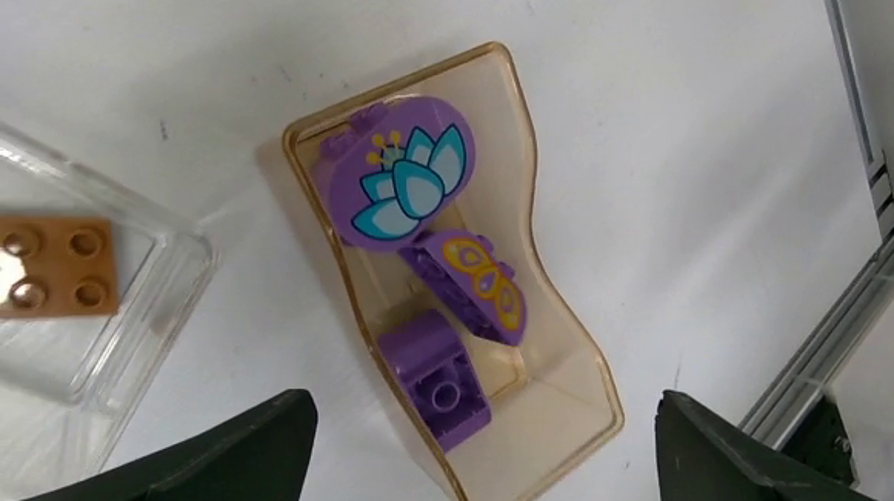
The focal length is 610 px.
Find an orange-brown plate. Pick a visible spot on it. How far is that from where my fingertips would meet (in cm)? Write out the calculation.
Where the fingertips would meet: at (467, 406), depth ≈ 14.9 cm
Orange-brown plate: at (56, 266), depth ≈ 18.4 cm
Ahead = object depth − fingertip depth = 18.4 − 14.9 = 3.5 cm
Right of the fingertips ≈ -12.8 cm
Down from the fingertips ≈ -3.9 cm
Total distance = √(ahead² + right² + down²) = √(3.5² + (-12.8)² + (-3.9)²) = 13.8 cm
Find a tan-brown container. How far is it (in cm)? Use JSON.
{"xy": [563, 426], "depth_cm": 26.2}
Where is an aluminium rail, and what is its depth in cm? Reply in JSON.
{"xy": [830, 349], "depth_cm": 45.2}
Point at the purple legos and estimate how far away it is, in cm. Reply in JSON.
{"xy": [394, 180], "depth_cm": 21.2}
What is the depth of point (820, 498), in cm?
8.4
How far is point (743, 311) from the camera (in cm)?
39.0
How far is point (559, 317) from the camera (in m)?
0.298
